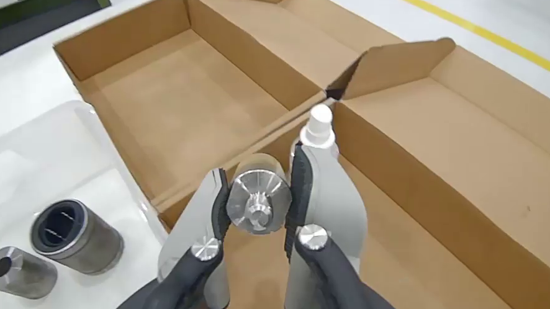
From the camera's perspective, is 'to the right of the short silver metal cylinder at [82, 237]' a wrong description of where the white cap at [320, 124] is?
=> No.
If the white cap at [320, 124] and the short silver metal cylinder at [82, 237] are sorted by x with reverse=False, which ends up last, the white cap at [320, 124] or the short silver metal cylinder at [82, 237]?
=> The white cap.
